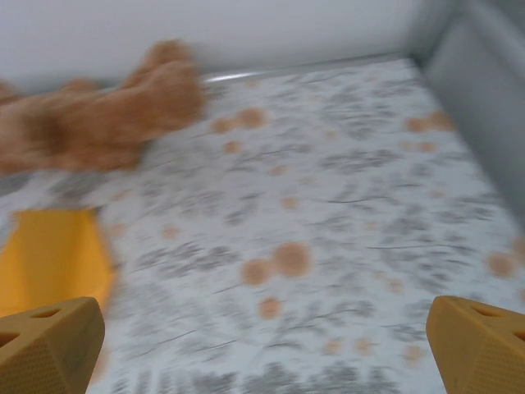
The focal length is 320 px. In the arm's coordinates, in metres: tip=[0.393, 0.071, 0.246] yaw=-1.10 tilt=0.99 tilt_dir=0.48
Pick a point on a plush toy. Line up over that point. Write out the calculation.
Plush toy: at (77, 127)
Where the gripper would land: (267, 363)
Error right in the image ≈ -0.193 m
Error up in the image ≈ 0.208 m
Image right, in the arm's axes = (cos(yaw), sin(yaw)) = (cos(-1.10), sin(-1.10)) = (0.454, -0.891)
Image up, in the arm's axes = (-sin(yaw), cos(yaw)) = (0.891, 0.454)
Move = error right × image right + error up × image up = -0.193 × (0.454, -0.891) + 0.208 × (0.891, 0.454) = (0.098, 0.266) m
New position = tip + move = (0.393, 0.071) + (0.098, 0.266) = (0.491, 0.337) m
Distance to move = √(0.098² + 0.266²) = 0.283 m
Lined up already (within 0.02 m)? 0.283 ≥ 0.02, so no
